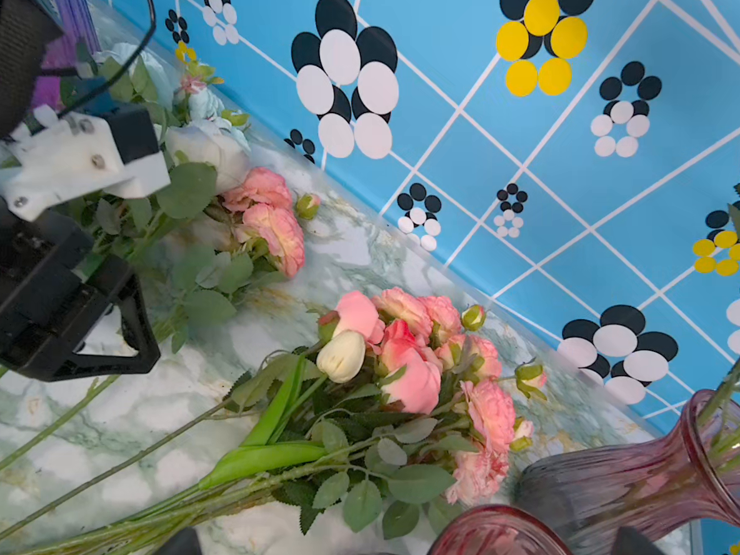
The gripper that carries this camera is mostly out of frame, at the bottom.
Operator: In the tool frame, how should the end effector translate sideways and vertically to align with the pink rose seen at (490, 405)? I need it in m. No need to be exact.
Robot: Move the gripper 0.08 metres right and 0.15 metres down.
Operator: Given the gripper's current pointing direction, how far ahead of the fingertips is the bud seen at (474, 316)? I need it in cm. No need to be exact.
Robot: 38 centimetres in the pointing direction.
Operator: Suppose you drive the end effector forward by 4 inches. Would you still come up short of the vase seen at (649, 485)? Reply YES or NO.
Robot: YES
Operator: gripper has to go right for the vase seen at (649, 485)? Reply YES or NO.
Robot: YES
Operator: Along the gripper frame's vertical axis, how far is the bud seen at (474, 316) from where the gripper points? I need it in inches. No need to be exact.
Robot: For the arm to point straight at the bud seen at (474, 316), its up/down shift in the end effector's frame is 5 inches down.
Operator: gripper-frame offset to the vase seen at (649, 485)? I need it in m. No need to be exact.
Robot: In the end effector's own frame, reaching the vase seen at (649, 485) takes a move of 0.20 metres right, 0.18 metres down and 0.18 metres forward.
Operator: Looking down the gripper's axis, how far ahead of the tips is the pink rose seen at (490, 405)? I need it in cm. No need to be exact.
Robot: That'd be 24 centimetres.
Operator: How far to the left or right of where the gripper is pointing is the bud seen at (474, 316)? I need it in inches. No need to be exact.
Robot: Best guess: 4 inches right.
